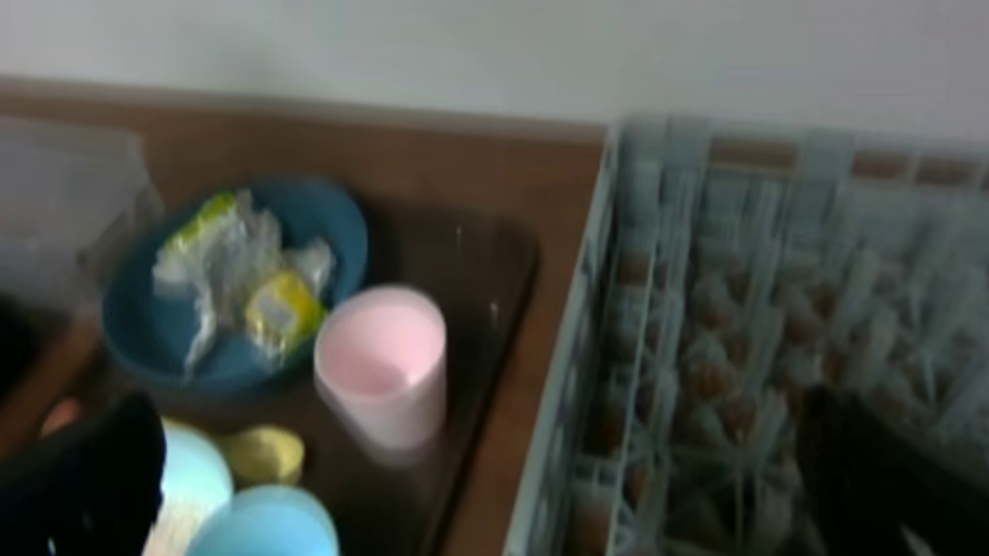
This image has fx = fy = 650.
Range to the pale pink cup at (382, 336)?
The pale pink cup at (382, 336) sits about 40.9 centimeters away.
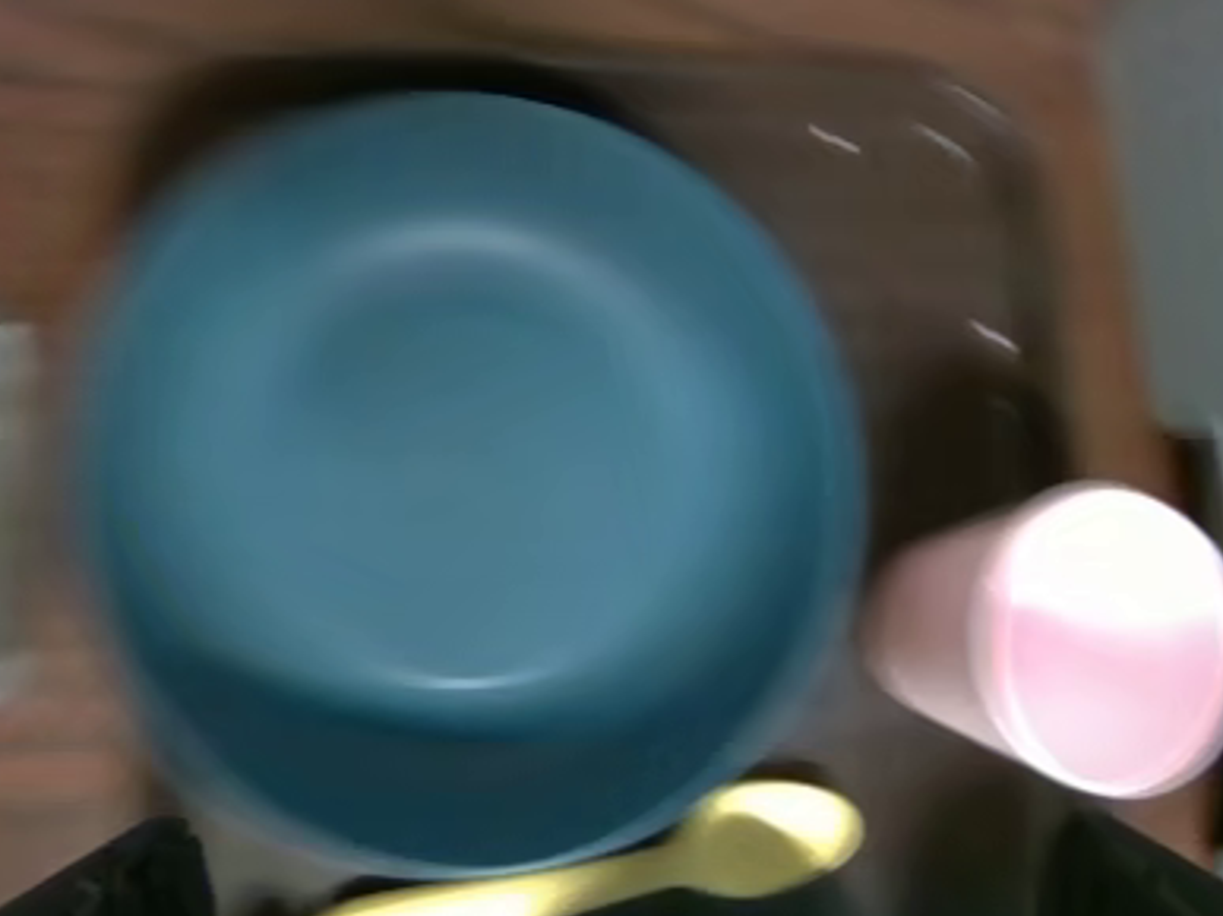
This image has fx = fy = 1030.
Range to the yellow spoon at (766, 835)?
The yellow spoon at (766, 835) sits about 31.1 centimeters away.
